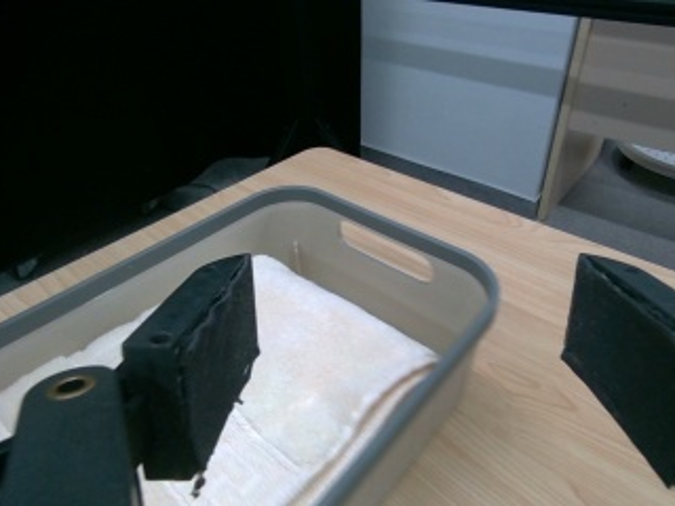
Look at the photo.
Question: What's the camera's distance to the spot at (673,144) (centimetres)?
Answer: 112.2

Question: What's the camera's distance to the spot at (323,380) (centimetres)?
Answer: 24.8

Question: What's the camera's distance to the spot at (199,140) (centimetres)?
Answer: 124.2

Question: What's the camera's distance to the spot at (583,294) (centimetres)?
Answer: 8.8

